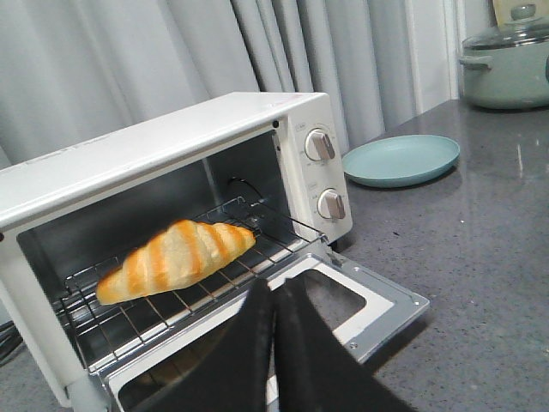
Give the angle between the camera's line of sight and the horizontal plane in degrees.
24

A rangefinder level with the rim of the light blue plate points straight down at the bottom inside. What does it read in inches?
0.8

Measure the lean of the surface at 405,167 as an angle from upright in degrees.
90

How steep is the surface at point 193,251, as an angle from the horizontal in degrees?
39

